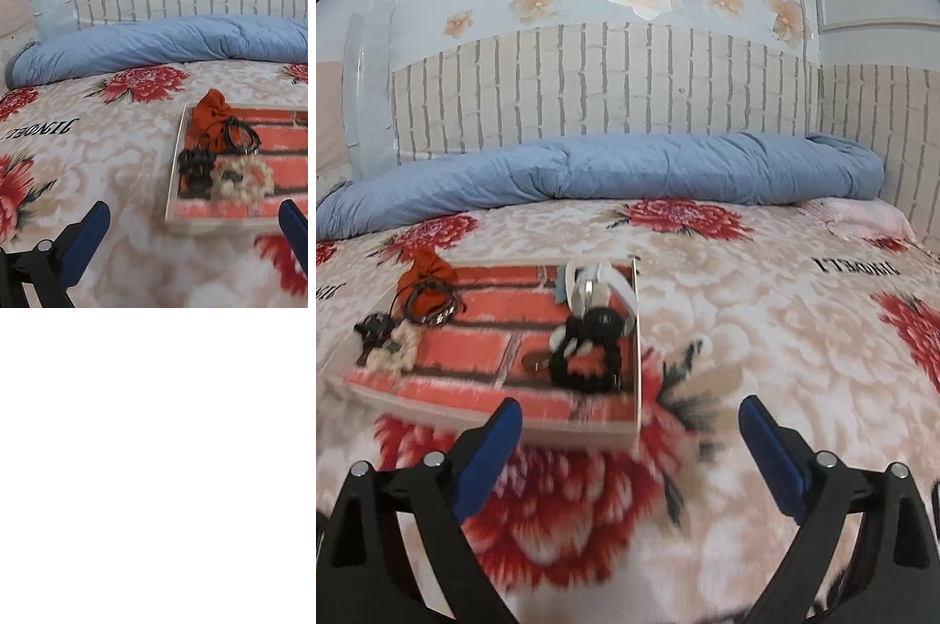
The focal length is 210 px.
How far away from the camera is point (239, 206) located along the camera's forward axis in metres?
0.221

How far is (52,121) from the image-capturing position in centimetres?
47.3

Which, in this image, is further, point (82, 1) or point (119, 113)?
point (82, 1)

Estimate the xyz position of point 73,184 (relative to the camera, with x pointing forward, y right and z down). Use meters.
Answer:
(0.297, -0.125, 0.046)

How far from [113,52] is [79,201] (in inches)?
21.91

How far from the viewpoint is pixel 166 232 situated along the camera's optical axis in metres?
0.215

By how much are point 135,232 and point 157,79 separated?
17.45 inches

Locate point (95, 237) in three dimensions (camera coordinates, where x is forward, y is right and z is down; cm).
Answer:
(9.6, -3.1, 4.2)

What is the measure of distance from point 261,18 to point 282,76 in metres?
0.367

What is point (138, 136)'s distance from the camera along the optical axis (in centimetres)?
35.9

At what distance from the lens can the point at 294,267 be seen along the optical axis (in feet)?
0.491

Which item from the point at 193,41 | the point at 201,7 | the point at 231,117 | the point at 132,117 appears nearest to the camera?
the point at 231,117

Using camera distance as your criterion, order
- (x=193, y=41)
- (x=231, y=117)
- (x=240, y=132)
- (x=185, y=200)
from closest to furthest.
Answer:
1. (x=185, y=200)
2. (x=231, y=117)
3. (x=240, y=132)
4. (x=193, y=41)

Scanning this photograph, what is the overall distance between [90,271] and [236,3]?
118.6 cm

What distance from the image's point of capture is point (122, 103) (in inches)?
18.48

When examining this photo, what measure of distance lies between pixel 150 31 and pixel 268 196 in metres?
0.660

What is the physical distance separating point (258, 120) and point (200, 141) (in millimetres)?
133

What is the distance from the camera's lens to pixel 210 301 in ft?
0.497

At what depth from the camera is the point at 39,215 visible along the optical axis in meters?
0.257

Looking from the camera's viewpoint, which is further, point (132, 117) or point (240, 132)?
point (132, 117)

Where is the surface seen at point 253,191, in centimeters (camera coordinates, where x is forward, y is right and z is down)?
(20.0, 10.5, 4.1)

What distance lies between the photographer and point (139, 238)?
0.699ft

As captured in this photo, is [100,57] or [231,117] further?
[100,57]
